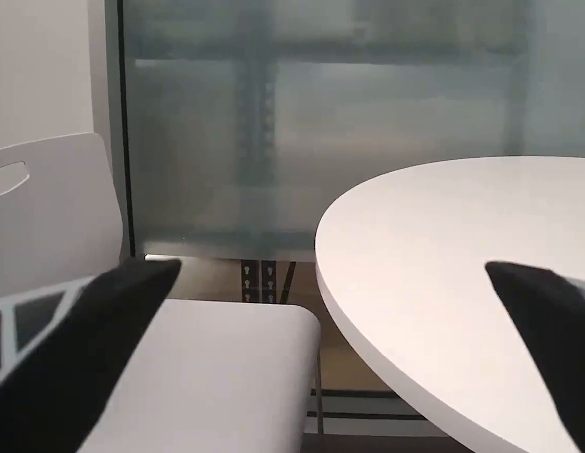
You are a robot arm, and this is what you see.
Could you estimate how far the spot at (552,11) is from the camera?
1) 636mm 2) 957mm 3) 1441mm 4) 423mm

2

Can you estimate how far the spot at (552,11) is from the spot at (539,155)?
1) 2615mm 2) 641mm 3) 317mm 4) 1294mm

3

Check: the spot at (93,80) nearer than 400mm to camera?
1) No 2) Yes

1

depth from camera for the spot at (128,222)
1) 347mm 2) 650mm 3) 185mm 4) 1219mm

4

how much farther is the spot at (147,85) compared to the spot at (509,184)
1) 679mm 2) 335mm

2

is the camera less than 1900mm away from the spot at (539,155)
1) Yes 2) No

1

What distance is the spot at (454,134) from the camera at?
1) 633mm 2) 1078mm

2

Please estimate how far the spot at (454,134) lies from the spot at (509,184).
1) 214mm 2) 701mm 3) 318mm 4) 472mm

3

